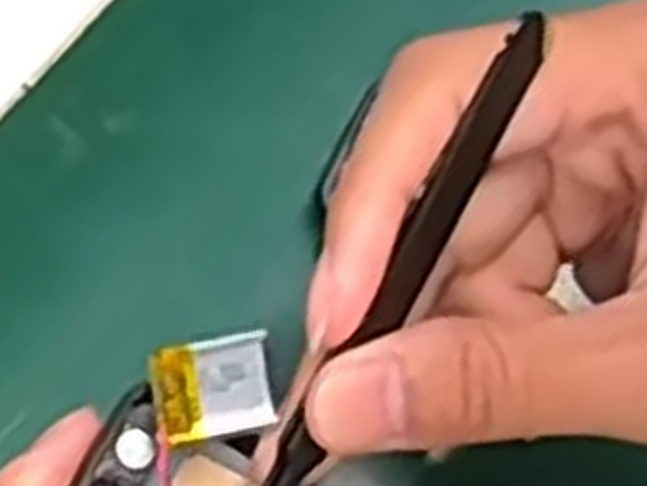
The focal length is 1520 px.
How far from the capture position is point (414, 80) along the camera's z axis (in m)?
0.268

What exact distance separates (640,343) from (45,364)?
5.94 inches

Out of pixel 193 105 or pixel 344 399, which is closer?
pixel 344 399

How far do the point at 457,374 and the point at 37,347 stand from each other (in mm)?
127

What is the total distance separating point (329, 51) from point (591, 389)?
15.9 centimetres

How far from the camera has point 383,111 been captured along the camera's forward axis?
0.876 feet

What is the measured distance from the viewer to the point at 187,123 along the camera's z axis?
0.379m

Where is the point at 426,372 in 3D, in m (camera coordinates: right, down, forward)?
(0.017, 0.022, 0.262)

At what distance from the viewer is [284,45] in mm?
390

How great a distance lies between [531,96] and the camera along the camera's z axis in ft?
0.877

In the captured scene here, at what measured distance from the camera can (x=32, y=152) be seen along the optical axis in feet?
1.212

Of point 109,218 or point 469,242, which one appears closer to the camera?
point 469,242

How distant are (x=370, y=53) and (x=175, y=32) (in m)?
0.049

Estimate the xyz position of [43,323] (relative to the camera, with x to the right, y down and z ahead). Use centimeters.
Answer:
(-6.6, 1.9, 35.4)

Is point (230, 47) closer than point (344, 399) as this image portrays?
No

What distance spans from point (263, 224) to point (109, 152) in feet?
0.137

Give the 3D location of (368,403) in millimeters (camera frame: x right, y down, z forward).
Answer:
(7, 27, 258)

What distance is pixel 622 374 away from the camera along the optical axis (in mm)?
254

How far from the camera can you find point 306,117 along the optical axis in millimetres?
384

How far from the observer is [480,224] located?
0.925 feet

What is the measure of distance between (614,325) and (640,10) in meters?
0.054
